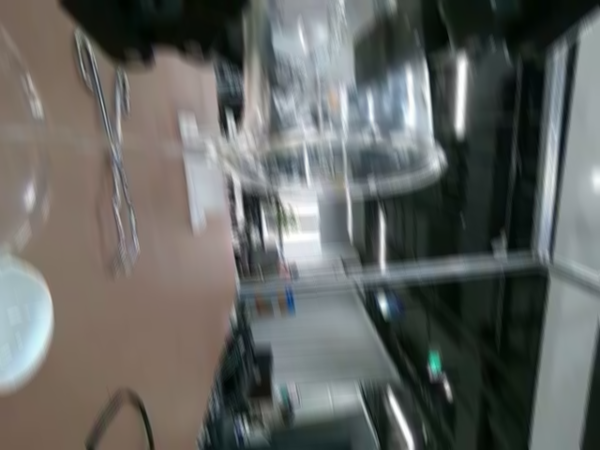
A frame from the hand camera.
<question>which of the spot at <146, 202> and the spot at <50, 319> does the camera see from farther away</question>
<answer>the spot at <146, 202></answer>
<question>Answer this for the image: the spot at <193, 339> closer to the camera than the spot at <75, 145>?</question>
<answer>no</answer>
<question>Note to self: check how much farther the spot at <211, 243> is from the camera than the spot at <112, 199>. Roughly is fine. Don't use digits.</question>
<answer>fifty-one centimetres</answer>
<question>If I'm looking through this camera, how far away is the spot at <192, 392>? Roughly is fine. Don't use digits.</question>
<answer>sixty-four centimetres</answer>
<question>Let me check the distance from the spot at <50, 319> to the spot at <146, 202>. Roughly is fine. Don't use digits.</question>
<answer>twenty-seven centimetres</answer>
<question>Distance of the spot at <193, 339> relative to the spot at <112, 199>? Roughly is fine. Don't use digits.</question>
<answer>thirty-seven centimetres</answer>
